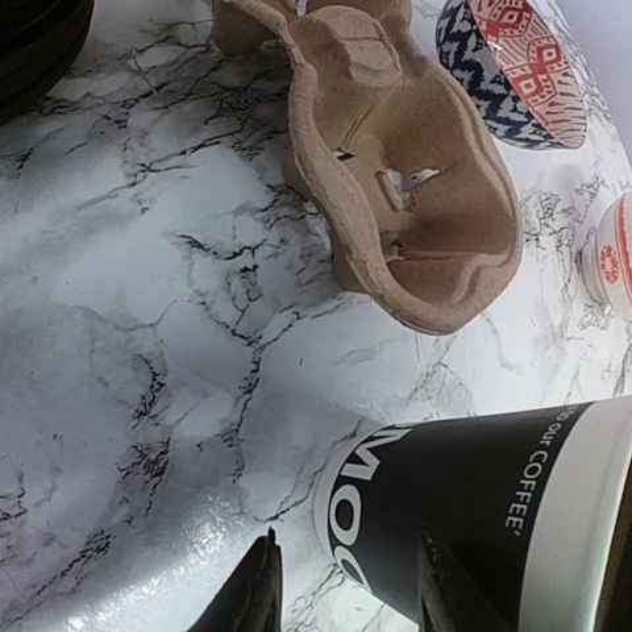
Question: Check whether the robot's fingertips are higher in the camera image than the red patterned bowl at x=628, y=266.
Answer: no

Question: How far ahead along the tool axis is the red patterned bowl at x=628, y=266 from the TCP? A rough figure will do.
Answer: 19cm

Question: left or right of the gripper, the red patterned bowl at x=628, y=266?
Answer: right

